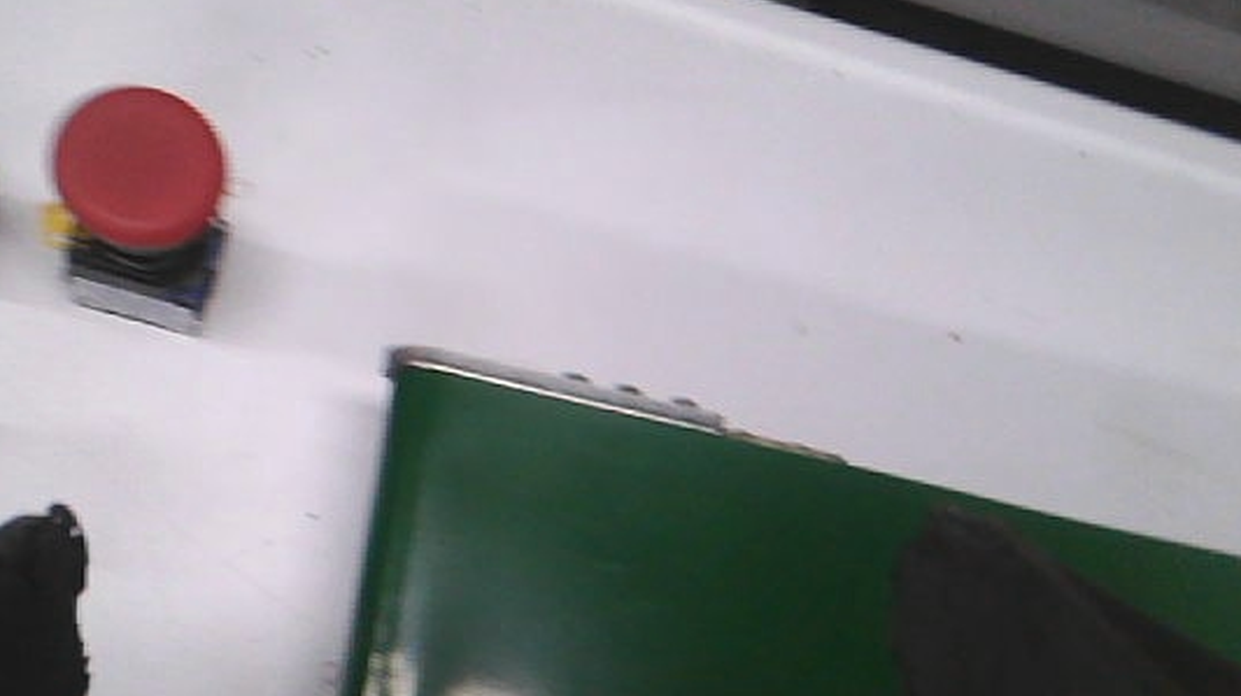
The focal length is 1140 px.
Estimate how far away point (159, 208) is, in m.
0.254
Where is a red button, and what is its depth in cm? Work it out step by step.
Location: (140, 161)
Endpoints: (57, 167), (224, 167)
Size in the image = 224 - 57 = 167 px
Real size ≈ 3.5 cm
Depth = focal length × real size / size in the image = 1140 × 3.5 / 167 = 23.9 cm
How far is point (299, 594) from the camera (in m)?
0.309
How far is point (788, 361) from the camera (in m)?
0.365
